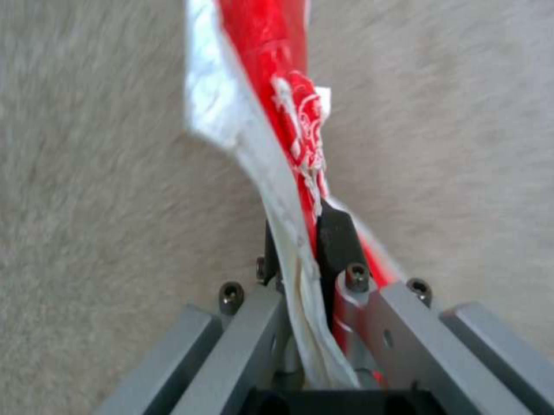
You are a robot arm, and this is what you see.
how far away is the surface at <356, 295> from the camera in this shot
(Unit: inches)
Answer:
3.5 in
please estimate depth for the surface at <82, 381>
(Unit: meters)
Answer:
0.115 m
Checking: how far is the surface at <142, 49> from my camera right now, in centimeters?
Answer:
14.5 cm
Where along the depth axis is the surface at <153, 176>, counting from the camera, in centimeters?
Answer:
13.5 cm
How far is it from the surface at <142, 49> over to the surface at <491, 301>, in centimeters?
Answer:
21.7 cm
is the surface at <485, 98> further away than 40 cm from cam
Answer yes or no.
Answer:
no
